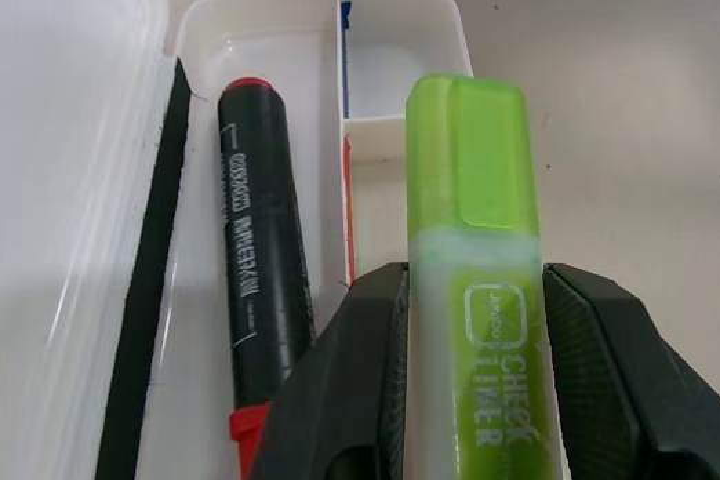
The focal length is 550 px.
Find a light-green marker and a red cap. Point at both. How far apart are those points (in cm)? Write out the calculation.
Light-green marker: at (477, 338), depth ≈ 8.7 cm
Red cap: at (248, 424), depth ≈ 10.3 cm
Difference in the image plane ≈ 4.7 cm
Depth difference = 10.3 - 8.7 = 1.6 cm
Straight-line distance = sqrt(difference in the image plane^2 + depth difference^2) = sqrt(4.7^2 + 1.6^2) = 5.0 cm
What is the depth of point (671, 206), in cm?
14.6
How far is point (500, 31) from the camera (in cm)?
18.2
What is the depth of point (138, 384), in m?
0.119
